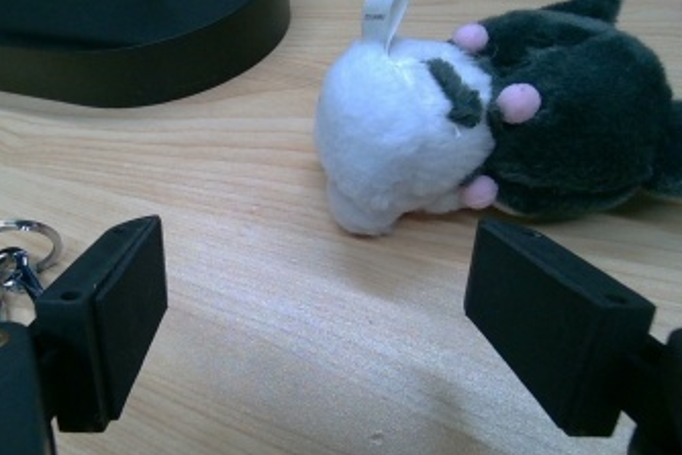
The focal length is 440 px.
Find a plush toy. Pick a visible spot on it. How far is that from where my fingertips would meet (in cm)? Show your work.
Where the fingertips would meet: at (313, 262), depth ≈ 11.2 cm
Plush toy: at (521, 117), depth ≈ 11.4 cm
Ahead = object depth - fingertip depth = 11.4 - 11.2 = 0.2 cm
Right of the fingertips ≈ 5.4 cm
Down from the fingertips ≈ -3.7 cm
Straight-line distance = √(ahead² + right² + down²) = √(0.2² + 5.4² + (-3.7)²) = 6.5 cm
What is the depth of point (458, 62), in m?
0.120
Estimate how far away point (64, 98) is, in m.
0.225
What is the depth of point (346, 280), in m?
0.139
